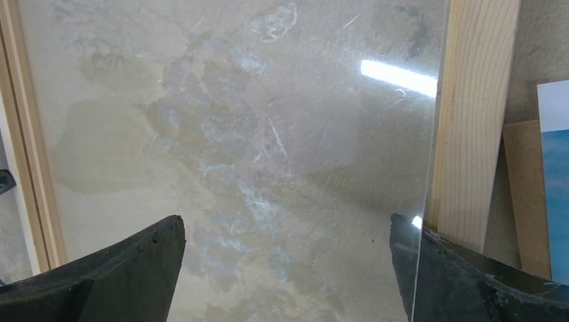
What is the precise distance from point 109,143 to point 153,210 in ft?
0.181

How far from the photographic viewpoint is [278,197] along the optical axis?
0.183 m

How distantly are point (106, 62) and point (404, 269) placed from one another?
0.207m

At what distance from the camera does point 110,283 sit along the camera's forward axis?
0.087 m

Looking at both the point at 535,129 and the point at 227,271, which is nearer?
the point at 535,129

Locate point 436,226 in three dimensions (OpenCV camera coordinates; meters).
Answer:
(0.053, 0.023, 0.127)

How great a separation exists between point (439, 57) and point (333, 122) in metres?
0.048

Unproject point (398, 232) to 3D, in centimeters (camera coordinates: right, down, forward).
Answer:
(4.2, 2.6, 13.6)

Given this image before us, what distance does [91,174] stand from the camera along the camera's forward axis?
27.1cm

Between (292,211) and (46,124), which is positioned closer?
(292,211)

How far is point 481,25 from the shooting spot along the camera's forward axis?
10.8 centimetres

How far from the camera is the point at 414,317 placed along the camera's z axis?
0.118m

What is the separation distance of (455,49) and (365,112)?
0.044 metres

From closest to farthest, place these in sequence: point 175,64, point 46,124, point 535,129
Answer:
point 535,129 → point 175,64 → point 46,124

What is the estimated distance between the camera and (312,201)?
172 millimetres

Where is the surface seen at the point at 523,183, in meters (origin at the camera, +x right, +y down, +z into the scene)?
(0.078, 0.007, 0.120)

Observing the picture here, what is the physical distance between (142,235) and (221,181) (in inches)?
3.47

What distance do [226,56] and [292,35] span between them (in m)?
0.038

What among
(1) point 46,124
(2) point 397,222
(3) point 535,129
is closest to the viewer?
(3) point 535,129

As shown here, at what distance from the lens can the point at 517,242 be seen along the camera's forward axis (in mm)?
129

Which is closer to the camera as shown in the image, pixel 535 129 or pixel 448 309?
pixel 448 309

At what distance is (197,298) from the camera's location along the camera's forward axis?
0.781 ft

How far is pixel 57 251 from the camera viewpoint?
33.1 cm
